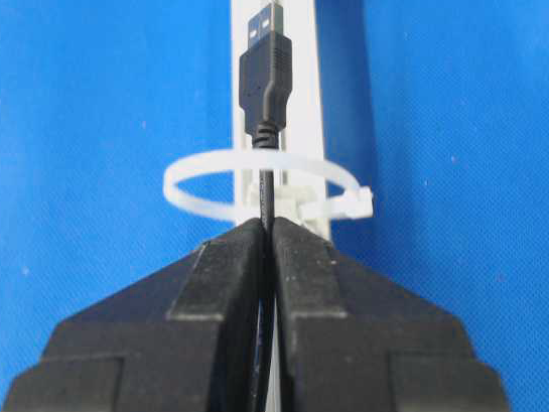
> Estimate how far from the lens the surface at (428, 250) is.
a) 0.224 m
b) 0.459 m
a
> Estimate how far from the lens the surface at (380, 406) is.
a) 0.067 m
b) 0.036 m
a
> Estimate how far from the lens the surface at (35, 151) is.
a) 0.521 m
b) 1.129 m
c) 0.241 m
c
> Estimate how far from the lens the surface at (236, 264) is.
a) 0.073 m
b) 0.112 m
b
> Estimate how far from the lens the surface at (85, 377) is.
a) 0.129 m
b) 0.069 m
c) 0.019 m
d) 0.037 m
b
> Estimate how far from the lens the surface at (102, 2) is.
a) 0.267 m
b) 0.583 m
a
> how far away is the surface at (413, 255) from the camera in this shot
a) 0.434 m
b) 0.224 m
b
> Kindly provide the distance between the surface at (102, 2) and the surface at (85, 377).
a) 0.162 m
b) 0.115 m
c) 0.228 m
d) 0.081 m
c
